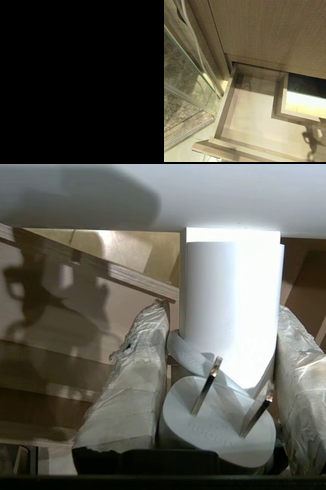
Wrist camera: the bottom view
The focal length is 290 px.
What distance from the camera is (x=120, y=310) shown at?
47.2 centimetres

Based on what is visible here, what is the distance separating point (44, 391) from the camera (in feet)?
1.27

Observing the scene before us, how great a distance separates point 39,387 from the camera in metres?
0.38

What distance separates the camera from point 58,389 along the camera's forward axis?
396 millimetres

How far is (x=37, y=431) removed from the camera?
322 mm
